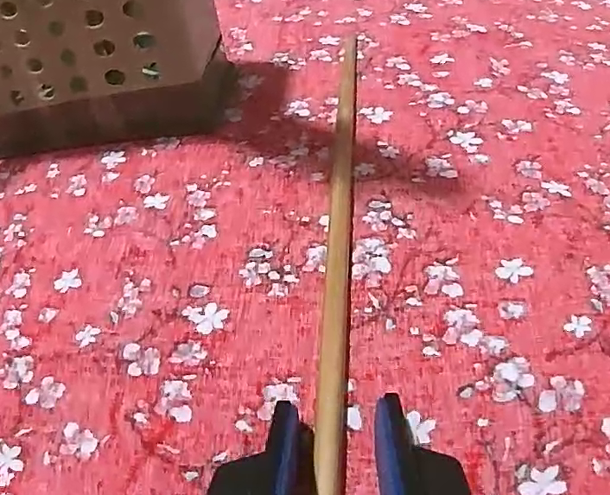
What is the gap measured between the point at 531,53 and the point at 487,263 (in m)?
0.148

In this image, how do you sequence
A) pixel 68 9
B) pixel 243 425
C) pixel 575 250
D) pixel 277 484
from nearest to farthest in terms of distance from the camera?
1. pixel 277 484
2. pixel 243 425
3. pixel 575 250
4. pixel 68 9

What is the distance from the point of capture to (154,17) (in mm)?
187

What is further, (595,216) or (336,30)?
(336,30)

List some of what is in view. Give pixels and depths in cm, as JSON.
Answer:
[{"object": "long wooden chopstick", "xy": [336, 248], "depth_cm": 16.9}]

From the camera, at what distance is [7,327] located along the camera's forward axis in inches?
6.49

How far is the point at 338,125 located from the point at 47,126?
5.33 inches

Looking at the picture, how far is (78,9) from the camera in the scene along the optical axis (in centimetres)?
18.2

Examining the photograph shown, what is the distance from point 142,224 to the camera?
0.189m

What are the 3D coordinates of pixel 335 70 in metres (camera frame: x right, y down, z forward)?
(0.014, -0.085, 0.246)

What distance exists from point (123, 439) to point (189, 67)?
0.474 feet

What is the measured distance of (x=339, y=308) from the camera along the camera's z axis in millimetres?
153

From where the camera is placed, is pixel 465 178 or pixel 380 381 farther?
pixel 465 178

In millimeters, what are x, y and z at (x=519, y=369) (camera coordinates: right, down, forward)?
(57, 32, 132)

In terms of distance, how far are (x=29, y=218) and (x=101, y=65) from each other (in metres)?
0.070

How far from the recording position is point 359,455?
0.405 feet

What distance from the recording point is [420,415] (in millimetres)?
128

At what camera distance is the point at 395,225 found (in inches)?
6.81
